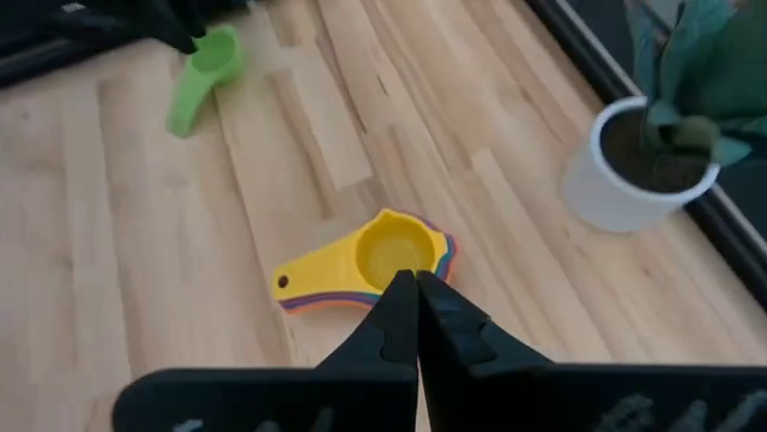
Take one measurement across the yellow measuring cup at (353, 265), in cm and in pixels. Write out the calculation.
Actual span ≈ 14.2 cm
Edge pixels: (273, 295), (445, 233)
Apparent span = √((445 − 273)² + (295 − 233)²) = 183 px
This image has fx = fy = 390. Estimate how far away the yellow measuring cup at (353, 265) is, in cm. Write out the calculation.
Distance = focal length × actual span ÷ apparent span = 390 × 14.2 ÷ 183 = 30.3 cm
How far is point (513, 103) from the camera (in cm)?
41.8
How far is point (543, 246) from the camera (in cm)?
35.8
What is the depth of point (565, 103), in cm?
41.2
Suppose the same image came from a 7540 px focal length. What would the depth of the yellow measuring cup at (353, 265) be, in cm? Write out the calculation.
Distance = focal length × actual span ÷ apparent span = 7540 × 14.2 ÷ 183 = 585.1 cm
